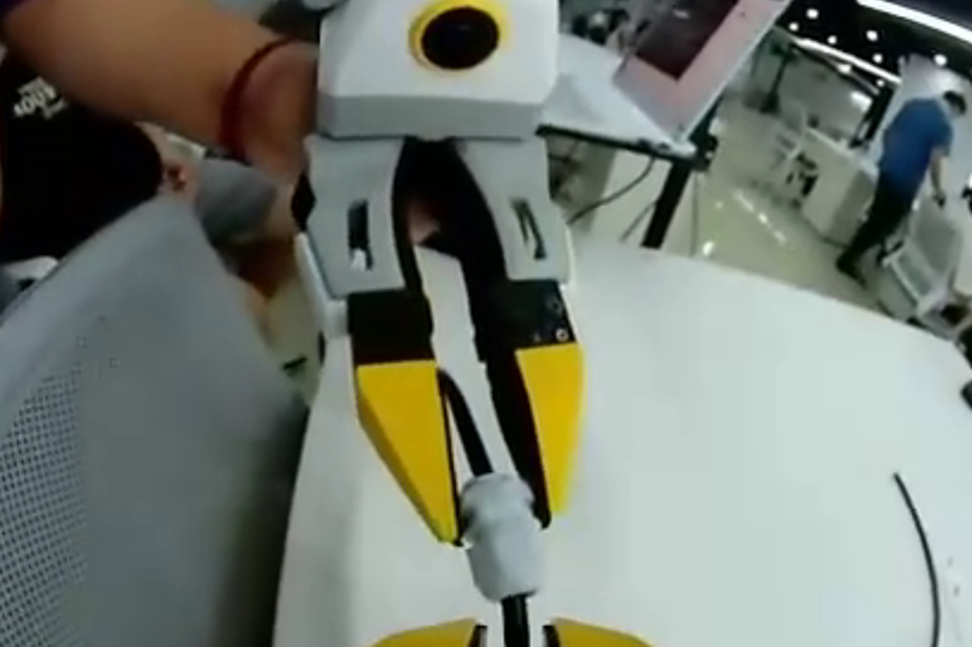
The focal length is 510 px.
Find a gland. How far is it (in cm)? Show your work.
Pixel: (500, 538)
Endpoints: (461, 540), (539, 532)
Size in the image = √((539 − 461)² + (540 − 532)²) = 78 px
True size ≈ 2.0 cm
Distance from the camera = focal length × true size / size in the image = 510 × 2.0 / 78 = 13.1 cm
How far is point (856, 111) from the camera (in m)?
3.956
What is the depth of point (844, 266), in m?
2.971
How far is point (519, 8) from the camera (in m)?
0.128
